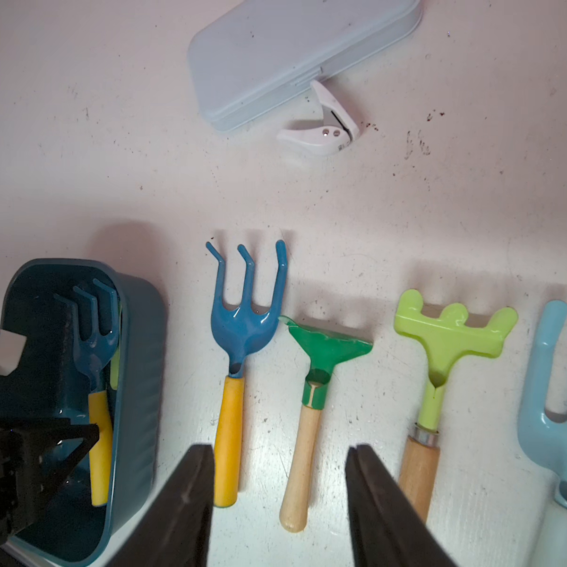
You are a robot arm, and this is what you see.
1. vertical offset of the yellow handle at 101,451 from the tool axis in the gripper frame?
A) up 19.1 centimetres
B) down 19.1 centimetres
B) down 19.1 centimetres
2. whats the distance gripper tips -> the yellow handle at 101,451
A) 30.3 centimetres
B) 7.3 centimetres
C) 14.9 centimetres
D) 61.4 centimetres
A) 30.3 centimetres
